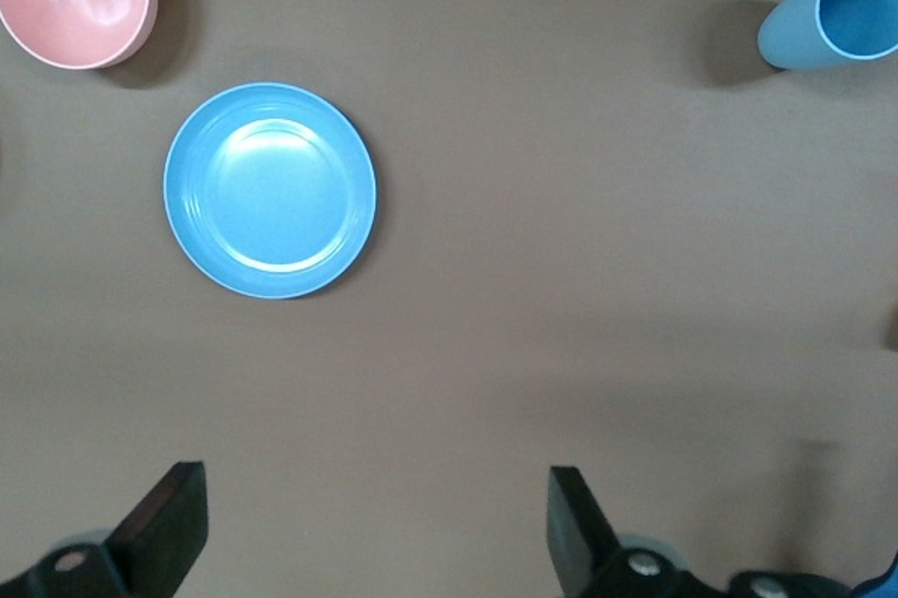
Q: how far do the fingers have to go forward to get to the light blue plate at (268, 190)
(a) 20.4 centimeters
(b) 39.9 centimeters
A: (b) 39.9 centimeters
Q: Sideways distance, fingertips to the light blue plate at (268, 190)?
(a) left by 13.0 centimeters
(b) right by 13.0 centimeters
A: (a) left by 13.0 centimeters
